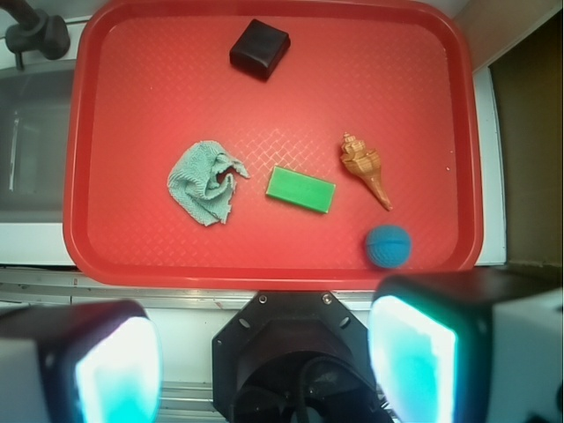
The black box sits 11 inches from the camera.
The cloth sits 10 inches from the camera.
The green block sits 11 inches from the camera.
